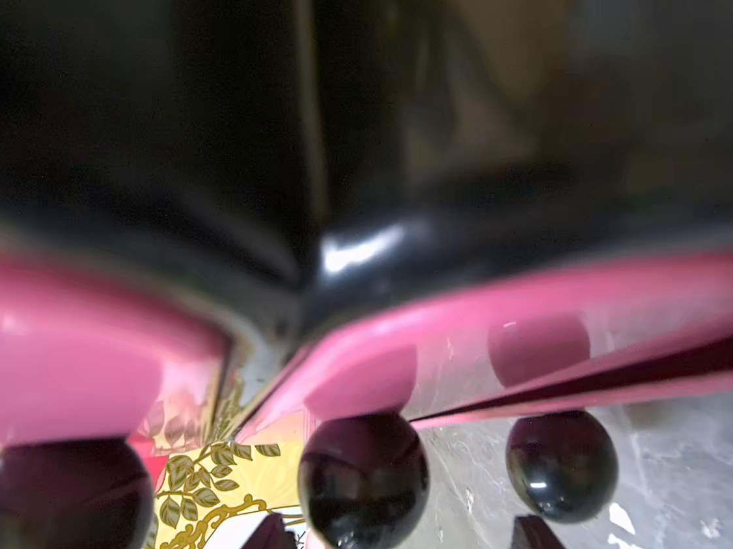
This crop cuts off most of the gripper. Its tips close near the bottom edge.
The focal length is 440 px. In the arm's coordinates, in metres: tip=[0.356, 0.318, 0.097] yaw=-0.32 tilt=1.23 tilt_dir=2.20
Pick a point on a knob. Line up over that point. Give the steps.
Knob: pixel (49, 520)
Spot straight below the gripper: (613, 497)
Gap right in the picture ≈ -0.006 m
Gap up in the picture ≈ 0.009 m (measured in the arm's xy plane; from this camera angle, the point appears below the landing spot)
Picture right, in the arm's axes = (cos(yaw), sin(yaw)) = (cos(-0.32), sin(-0.32)) = (0.949, -0.315)
Picture up, in the arm's axes = (-sin(yaw), cos(yaw)) = (0.315, 0.949)
Move = gap right × picture right + gap up × picture up = -0.006 × (0.949, -0.315) + 0.009 × (0.315, 0.949) = (-0.003, 0.010) m
New position = tip + move = (0.356, 0.318) + (-0.003, 0.010) = (0.353, 0.328) m
Length of the move = √((-0.003)² + 0.010²) = 0.010 m
Lined up already (within 0.02 m)? 0.010 < 0.02, so yes
